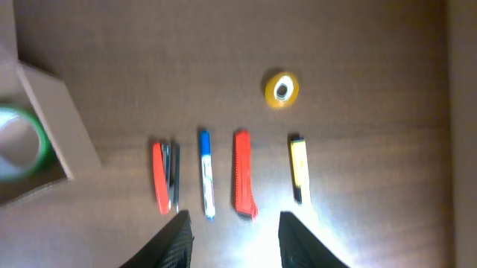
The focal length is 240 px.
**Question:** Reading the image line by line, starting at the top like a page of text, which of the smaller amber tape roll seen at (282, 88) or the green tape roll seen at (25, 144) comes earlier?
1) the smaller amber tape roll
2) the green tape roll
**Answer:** 1

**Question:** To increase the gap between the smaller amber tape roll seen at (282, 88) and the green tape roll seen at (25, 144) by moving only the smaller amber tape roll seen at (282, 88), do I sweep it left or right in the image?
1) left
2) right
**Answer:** 2

